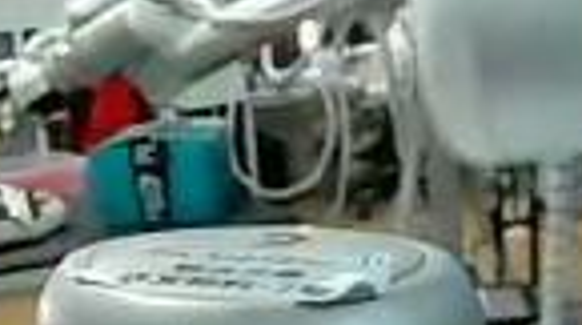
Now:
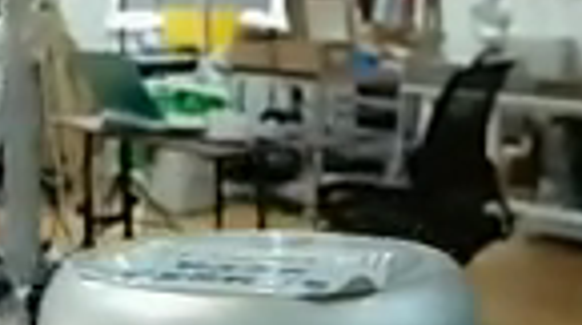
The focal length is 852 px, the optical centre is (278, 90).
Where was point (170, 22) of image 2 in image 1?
hidden
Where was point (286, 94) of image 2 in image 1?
out of view
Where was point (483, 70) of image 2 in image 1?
out of view
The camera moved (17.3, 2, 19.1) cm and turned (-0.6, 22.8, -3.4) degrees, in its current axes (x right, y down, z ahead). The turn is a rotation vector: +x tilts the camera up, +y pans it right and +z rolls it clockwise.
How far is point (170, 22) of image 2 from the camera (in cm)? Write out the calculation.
In image 1: hidden, so can't triangulate
Estimated depth: about 484.2 cm
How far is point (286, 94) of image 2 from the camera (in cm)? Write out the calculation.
In image 1: out of view, so can't triangulate
Estimated depth: about 445.6 cm
